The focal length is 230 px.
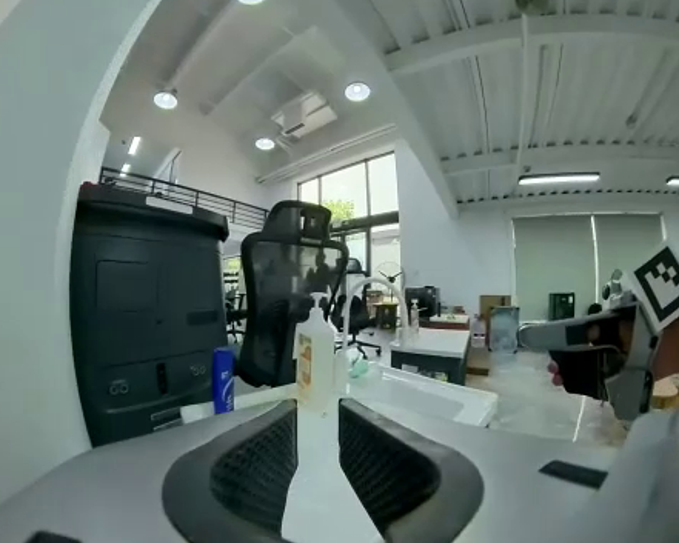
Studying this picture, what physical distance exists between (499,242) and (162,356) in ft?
18.058

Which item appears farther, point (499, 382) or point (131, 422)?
point (499, 382)

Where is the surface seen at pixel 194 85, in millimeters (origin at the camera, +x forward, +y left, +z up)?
(4245, 3389, 4636)

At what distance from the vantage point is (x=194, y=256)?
624 millimetres

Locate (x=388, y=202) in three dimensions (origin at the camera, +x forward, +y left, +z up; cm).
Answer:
(590.8, -127.7, 179.4)

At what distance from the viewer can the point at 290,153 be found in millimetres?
6540

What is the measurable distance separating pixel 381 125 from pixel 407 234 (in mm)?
2788

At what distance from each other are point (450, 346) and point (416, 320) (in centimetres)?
32.6

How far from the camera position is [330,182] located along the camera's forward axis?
6.904 meters

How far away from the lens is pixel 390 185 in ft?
19.387

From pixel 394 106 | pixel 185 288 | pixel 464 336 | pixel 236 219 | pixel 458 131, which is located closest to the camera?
pixel 185 288

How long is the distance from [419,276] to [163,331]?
5.111 m

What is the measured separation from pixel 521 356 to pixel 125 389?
4964 millimetres

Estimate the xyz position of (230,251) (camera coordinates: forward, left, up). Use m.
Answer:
(6.442, 3.215, 0.626)

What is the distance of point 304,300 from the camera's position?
1066mm

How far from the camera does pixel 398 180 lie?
5479mm

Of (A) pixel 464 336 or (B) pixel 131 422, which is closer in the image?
(B) pixel 131 422

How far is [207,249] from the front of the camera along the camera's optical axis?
2.191 ft

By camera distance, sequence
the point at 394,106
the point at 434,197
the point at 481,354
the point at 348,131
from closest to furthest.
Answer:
the point at 394,106, the point at 481,354, the point at 434,197, the point at 348,131

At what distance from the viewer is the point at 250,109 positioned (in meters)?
5.342

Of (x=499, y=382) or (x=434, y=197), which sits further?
(x=434, y=197)

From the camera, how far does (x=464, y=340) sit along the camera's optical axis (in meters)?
1.370

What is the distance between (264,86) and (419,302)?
241.66 inches
